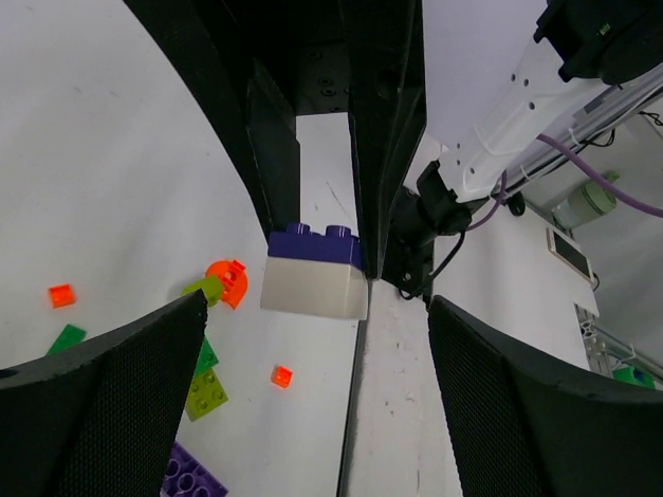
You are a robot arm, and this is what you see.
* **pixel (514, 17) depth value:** 0.643 metres
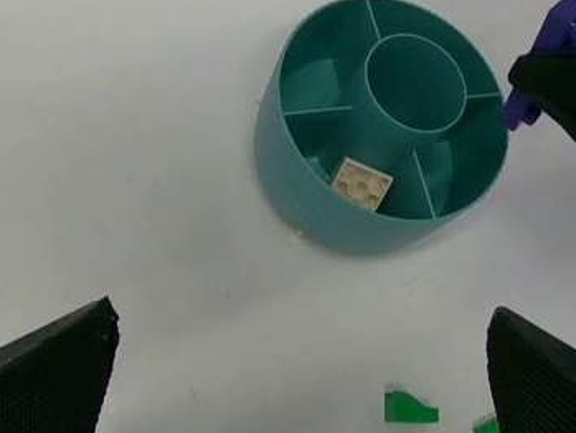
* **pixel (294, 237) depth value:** 0.436 metres
